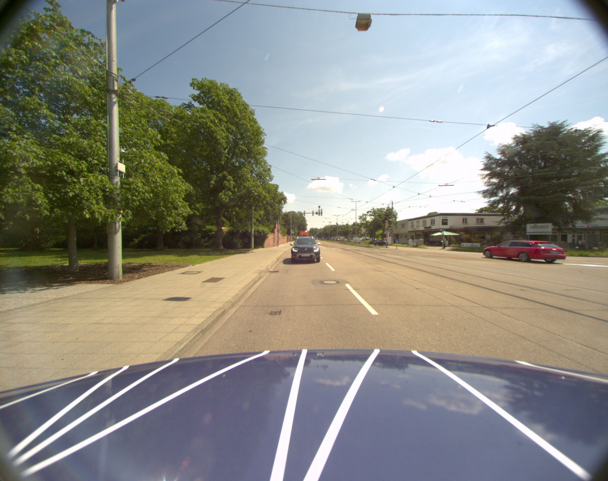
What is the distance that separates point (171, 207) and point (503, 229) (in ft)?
153

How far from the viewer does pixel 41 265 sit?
10.8 m

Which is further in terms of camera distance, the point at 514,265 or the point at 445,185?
the point at 445,185

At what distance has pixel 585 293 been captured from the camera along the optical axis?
6559 millimetres

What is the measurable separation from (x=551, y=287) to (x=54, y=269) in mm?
20316

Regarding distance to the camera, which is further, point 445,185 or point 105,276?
point 445,185

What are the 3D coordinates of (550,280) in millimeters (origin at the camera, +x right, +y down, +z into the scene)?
(9914, 1512, 8641)

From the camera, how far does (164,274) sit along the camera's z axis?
9.27 m

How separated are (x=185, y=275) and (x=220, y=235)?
489 inches

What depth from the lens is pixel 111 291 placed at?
20.9ft

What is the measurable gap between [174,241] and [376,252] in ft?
75.4

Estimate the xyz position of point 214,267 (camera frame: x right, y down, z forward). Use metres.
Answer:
(-4.73, 1.30, 11.11)

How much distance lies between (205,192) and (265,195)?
5552 millimetres

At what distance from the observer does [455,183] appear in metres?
23.6

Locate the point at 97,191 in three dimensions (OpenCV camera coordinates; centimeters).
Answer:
(-655, -161, 675)

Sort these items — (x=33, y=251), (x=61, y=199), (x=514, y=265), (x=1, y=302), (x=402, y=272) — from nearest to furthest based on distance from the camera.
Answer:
(x=1, y=302)
(x=61, y=199)
(x=402, y=272)
(x=514, y=265)
(x=33, y=251)

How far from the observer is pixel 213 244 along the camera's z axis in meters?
24.8

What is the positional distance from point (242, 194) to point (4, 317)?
13.6 meters

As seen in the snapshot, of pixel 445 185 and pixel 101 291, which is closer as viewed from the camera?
pixel 101 291

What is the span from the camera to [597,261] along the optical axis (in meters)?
15.3

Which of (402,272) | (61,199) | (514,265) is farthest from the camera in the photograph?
(514,265)

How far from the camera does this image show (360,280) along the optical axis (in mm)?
8425

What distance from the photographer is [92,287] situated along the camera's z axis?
269 inches
